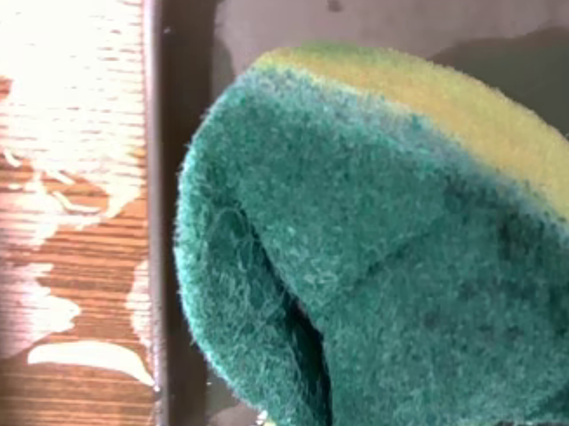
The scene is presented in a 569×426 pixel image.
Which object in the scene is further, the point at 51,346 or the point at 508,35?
the point at 51,346

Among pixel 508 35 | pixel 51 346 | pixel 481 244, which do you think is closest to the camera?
pixel 481 244

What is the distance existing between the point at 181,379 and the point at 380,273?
0.399 ft

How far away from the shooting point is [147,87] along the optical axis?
0.460 feet

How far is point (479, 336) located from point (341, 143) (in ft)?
0.093

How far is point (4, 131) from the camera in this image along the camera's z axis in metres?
0.162

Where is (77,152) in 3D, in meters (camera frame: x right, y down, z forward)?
(-0.055, -0.016, 0.162)

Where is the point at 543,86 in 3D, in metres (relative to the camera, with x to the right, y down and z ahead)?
(0.068, -0.034, 0.143)

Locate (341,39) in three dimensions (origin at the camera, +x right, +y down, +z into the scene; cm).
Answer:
(1.5, -4.4, 14.5)

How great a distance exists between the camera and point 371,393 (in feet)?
0.227

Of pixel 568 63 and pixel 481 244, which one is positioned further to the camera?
pixel 568 63

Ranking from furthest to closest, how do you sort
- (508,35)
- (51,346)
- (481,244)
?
(51,346), (508,35), (481,244)

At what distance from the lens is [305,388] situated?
73mm

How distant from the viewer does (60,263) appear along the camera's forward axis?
0.173 meters

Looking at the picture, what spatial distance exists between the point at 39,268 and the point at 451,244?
14.3 cm

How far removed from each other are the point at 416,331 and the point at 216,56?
104 millimetres

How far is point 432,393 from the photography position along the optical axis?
6.8 cm

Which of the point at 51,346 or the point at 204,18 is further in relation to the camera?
the point at 51,346

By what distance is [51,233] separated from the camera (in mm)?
170

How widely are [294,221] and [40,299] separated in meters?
0.134

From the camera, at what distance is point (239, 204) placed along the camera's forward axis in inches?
2.73

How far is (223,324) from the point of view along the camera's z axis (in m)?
0.073
